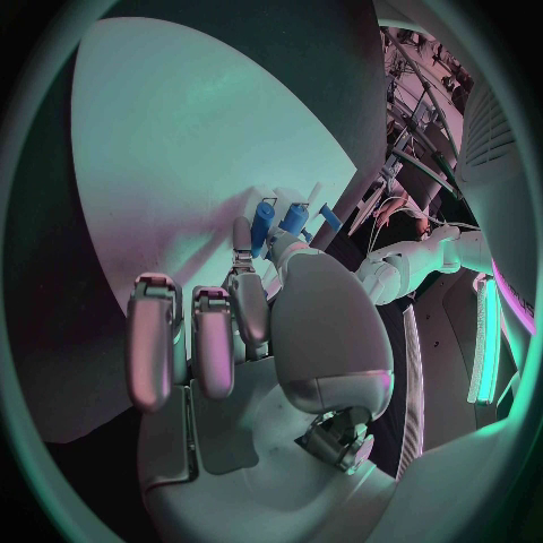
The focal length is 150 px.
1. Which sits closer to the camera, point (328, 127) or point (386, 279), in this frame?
point (328, 127)
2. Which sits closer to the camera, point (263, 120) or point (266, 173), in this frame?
point (263, 120)
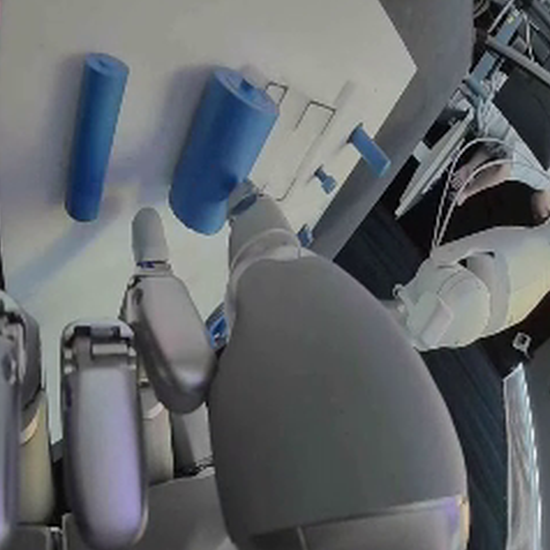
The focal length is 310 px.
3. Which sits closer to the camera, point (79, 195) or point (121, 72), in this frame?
point (121, 72)
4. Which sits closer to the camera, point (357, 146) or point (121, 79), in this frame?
point (121, 79)
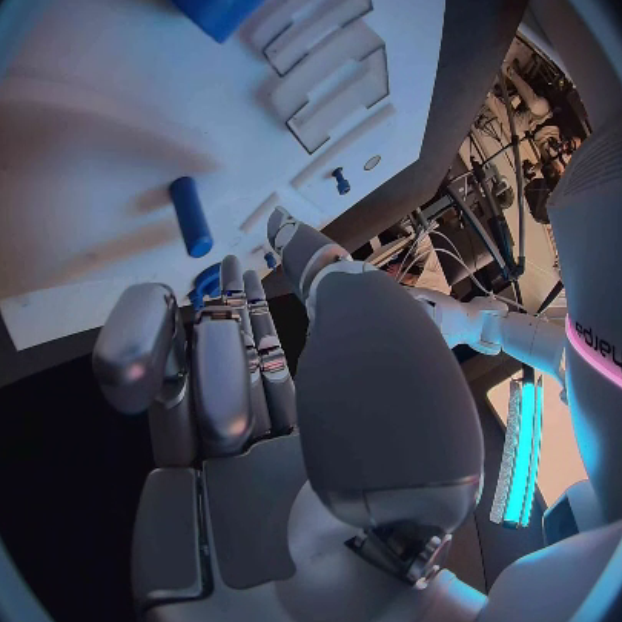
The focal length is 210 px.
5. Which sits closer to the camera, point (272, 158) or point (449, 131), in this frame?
point (272, 158)
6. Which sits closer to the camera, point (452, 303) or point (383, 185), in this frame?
point (383, 185)
